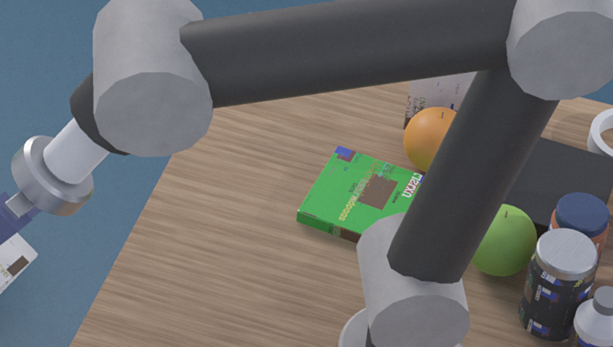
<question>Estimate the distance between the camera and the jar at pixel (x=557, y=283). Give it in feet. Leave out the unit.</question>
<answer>5.8</answer>
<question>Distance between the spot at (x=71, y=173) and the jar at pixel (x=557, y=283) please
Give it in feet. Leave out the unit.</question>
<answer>1.8</answer>
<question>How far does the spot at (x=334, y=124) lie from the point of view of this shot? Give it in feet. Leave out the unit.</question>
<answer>6.8</answer>
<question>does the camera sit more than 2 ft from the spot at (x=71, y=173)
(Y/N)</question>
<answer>Y</answer>
